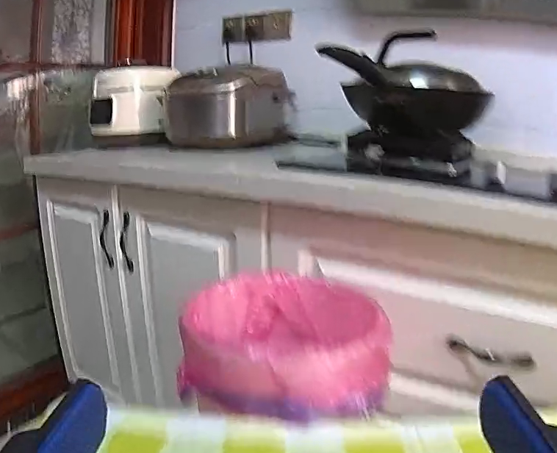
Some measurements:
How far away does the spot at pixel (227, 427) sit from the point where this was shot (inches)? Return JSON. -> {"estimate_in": 16.1}
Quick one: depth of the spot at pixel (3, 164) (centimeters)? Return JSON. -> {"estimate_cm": 117.2}
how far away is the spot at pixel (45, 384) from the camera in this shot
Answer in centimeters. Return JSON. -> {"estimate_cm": 130.6}
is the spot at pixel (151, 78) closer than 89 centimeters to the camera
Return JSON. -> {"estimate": false}
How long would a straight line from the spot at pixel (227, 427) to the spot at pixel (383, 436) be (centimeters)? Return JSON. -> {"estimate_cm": 15.2}
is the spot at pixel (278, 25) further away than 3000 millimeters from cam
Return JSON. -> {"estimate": false}
